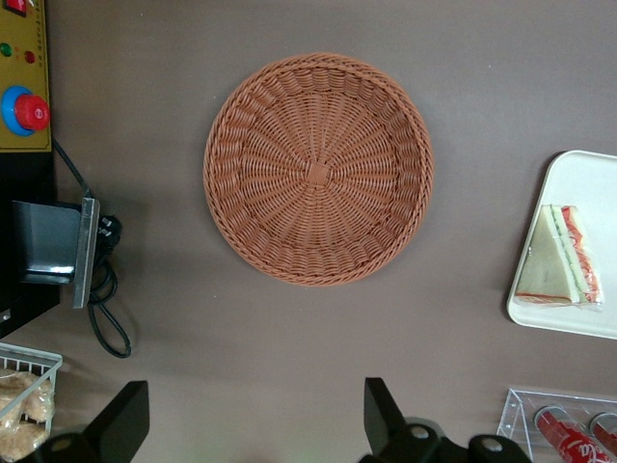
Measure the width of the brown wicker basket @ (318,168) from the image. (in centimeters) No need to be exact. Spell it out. twenty-nine centimetres
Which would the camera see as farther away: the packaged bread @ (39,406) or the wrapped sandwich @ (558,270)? the packaged bread
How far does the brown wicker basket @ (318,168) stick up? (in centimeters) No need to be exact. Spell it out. six centimetres
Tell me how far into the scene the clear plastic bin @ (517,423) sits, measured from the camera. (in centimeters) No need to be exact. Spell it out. sixty-two centimetres
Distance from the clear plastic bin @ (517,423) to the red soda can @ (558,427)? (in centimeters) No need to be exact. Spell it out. six centimetres
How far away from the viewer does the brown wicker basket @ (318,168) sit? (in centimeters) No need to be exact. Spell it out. fifty-one centimetres
